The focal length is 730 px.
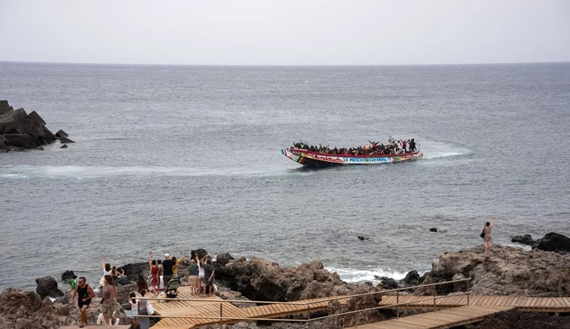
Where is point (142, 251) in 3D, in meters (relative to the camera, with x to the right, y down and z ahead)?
(-8.30, 5.07, 42.38)

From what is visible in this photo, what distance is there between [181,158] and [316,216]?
29673 millimetres

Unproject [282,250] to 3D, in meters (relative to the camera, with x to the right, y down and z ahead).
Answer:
(-0.12, 5.02, 42.41)

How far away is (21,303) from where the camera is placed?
22016mm

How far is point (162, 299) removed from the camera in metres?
20.0

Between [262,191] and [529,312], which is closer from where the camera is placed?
[529,312]

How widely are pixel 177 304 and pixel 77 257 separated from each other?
21.4 meters

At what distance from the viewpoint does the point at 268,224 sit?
49125 mm

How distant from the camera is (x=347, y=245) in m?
43.4

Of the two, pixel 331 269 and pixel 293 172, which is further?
pixel 293 172

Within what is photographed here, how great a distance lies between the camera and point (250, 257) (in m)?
41.0

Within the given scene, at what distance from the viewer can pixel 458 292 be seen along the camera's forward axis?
25938 millimetres

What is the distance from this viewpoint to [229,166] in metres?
72.2

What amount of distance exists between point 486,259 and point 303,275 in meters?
7.30

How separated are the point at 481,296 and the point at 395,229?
2411cm

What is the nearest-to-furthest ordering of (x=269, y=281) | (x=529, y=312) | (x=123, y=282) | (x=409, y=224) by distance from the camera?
(x=529, y=312) < (x=269, y=281) < (x=123, y=282) < (x=409, y=224)

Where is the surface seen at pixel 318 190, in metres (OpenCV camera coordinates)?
(2.84, 2.19, 62.25)

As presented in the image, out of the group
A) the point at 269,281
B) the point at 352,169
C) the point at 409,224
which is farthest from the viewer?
the point at 352,169

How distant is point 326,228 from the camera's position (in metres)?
48.1

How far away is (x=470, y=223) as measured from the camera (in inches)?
1903

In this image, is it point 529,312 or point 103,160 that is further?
point 103,160

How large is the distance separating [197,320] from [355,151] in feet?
179

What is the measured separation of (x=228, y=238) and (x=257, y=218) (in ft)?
18.6
